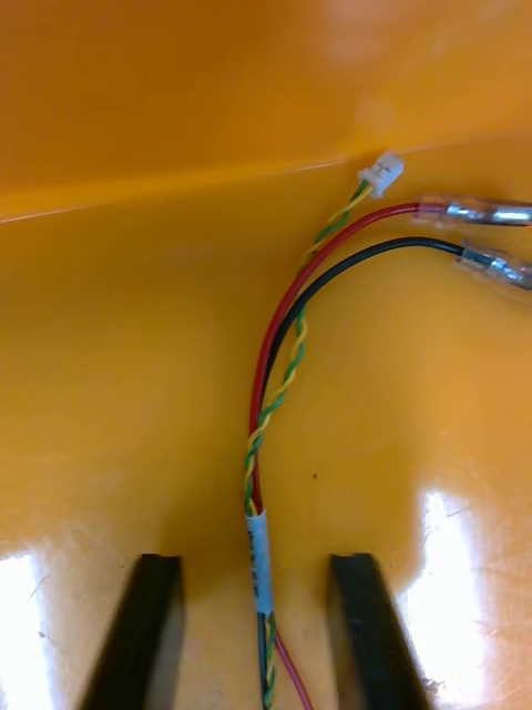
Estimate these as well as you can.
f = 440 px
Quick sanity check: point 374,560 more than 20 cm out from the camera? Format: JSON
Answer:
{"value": false}
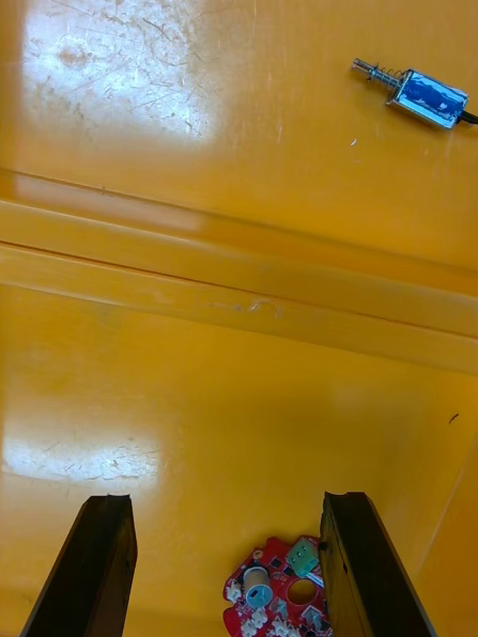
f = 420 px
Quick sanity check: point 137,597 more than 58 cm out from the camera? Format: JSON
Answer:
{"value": false}
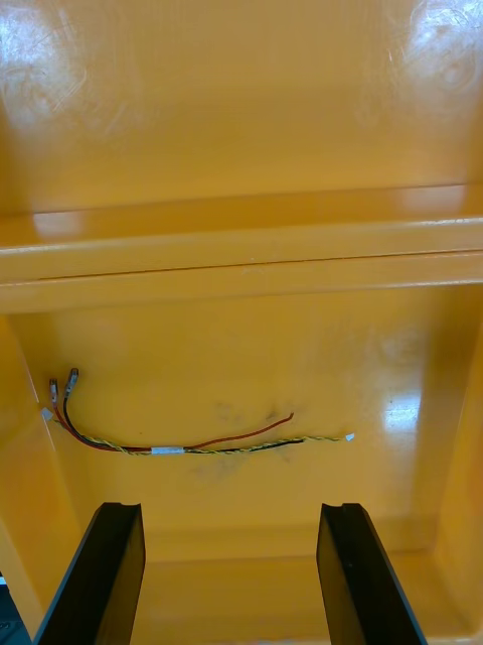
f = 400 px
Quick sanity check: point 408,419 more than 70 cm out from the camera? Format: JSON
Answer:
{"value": false}
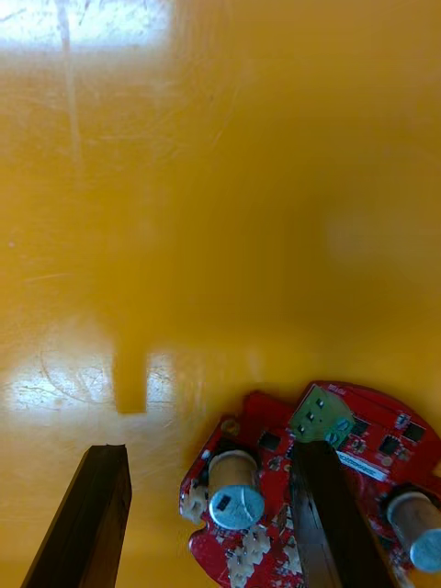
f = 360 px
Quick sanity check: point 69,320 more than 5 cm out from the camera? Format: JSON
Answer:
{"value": true}
